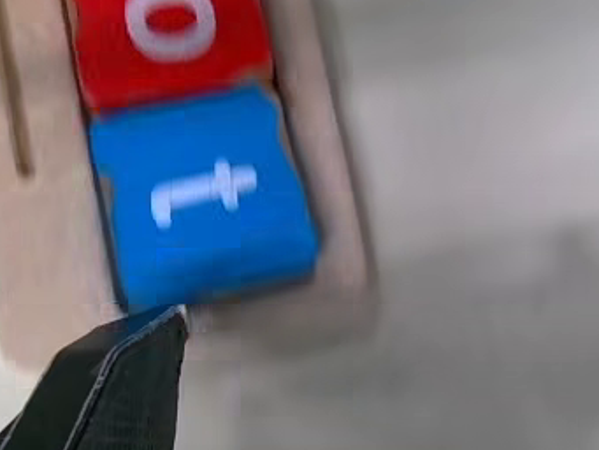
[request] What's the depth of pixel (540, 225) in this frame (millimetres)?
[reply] Around 133 mm.
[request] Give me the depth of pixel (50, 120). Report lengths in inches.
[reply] It's roughly 4.8 in from the lens.
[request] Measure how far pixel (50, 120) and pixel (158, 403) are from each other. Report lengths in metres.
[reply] Roughly 0.058 m in a straight line.
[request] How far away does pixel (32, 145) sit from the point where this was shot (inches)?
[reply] Looks like 4.7 in.
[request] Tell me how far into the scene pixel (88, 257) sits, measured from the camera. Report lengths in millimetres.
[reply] I'd say 115 mm.
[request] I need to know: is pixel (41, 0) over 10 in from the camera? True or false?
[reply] false
